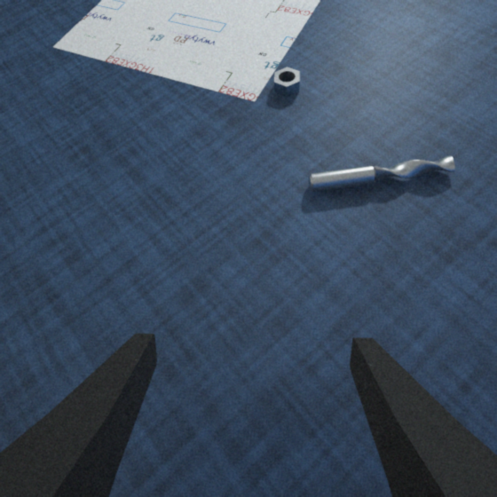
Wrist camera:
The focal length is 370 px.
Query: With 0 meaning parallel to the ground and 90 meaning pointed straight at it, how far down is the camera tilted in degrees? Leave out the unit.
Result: 62
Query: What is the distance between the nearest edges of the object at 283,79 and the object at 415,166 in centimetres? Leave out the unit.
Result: 8
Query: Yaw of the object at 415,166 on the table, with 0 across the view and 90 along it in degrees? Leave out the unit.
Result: 6
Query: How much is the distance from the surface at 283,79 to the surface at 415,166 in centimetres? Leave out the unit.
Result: 13
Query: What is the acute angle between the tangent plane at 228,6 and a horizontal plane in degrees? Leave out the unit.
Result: 0
